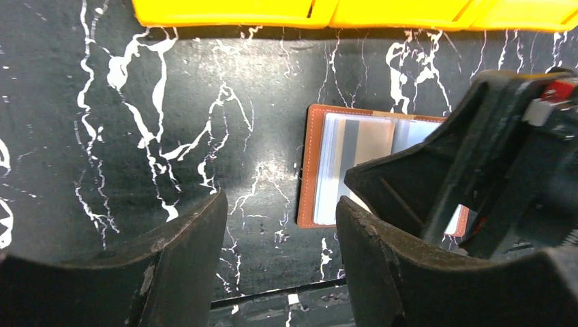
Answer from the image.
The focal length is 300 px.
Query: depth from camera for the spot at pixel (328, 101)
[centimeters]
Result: 24.3
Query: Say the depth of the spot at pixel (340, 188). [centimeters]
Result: 24.9
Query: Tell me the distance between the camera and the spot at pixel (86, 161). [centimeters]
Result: 20.0
